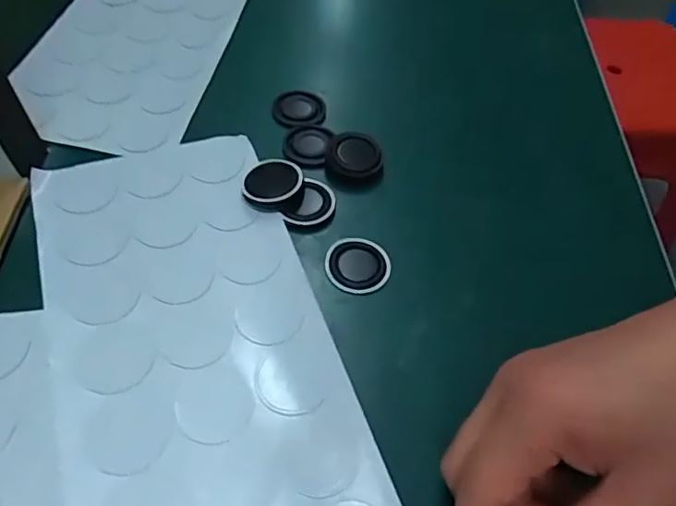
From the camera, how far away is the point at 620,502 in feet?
0.696

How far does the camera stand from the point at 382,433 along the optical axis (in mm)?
272

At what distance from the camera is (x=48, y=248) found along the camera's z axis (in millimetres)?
327

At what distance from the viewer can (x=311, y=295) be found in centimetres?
32.1

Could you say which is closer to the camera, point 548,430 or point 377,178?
point 548,430

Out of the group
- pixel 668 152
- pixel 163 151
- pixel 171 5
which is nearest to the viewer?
pixel 163 151

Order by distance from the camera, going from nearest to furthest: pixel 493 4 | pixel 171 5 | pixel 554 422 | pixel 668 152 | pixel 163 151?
pixel 554 422 → pixel 163 151 → pixel 171 5 → pixel 493 4 → pixel 668 152

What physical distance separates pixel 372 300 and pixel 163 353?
0.389 ft

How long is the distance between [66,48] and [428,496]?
0.413m

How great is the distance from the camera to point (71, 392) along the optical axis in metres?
0.279

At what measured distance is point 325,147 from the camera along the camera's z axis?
0.388 m

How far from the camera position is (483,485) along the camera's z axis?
8.64 inches

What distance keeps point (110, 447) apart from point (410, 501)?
14.2 centimetres

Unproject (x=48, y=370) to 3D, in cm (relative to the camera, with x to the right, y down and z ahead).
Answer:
(-14.7, 6.0, 28.5)

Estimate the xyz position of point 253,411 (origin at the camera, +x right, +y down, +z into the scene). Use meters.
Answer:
(-0.042, 0.079, 0.279)

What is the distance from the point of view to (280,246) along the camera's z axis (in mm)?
340

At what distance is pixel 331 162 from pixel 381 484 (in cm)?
20.9

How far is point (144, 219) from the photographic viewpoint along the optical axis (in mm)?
349

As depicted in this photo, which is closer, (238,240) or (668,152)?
(238,240)

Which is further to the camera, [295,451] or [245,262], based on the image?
[245,262]

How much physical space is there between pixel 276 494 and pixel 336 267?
13.0 centimetres

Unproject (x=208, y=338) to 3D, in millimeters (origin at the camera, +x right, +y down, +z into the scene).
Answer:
(-70, 46, 302)

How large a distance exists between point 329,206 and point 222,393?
13.6 centimetres
